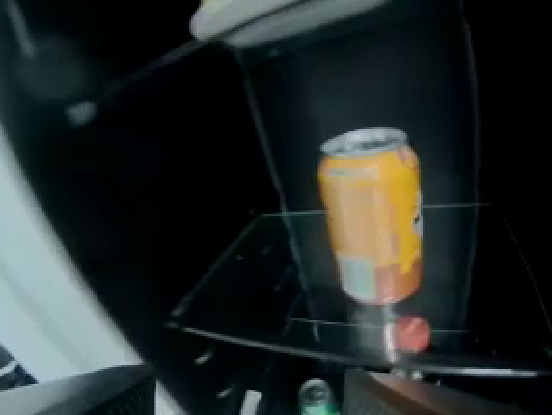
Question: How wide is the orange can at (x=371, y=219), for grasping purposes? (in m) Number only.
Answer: 0.064

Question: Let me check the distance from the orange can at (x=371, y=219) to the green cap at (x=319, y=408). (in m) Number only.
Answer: 0.409

